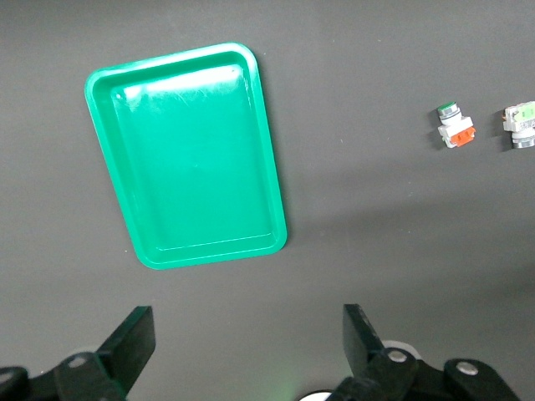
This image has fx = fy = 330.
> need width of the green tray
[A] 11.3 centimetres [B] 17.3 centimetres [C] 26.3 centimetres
[C] 26.3 centimetres
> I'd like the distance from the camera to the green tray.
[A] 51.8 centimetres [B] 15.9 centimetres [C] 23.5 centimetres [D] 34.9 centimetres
[A] 51.8 centimetres
